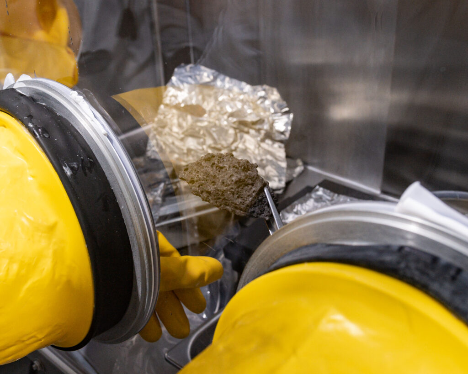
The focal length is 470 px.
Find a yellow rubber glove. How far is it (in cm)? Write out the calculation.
Position in the image: (179, 290)
Endpoints: (155, 340), (192, 255)
Size in pixels = sqrt((192 - 155)**2 + (340 - 255)**2) = 93 px
Actual size ~ 9.8 cm
Depth = focal length * actual size / size in pixels = 470 * 9.8 / 93 = 49.5 cm
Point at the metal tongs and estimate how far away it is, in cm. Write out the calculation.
Position in the image: (274, 215)
Endpoints: (267, 187), (275, 230)
Size in pixels = sqrt((275 - 267)**2 + (230 - 187)**2) = 44 px
Actual size ~ 4.0 cm
Depth = focal length * actual size / size in pixels = 470 * 4.0 / 44 = 42.7 cm
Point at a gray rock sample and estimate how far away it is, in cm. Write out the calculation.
Position in the image: (228, 184)
Endpoints: (187, 164), (276, 202)
Size in pixels = sqrt((276 - 187)**2 + (202 - 164)**2) = 97 px
Actual size ~ 8.8 cm
Depth = focal length * actual size / size in pixels = 470 * 8.8 / 97 = 42.6 cm
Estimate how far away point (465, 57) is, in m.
0.57
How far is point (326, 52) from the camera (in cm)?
69.7
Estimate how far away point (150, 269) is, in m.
0.45
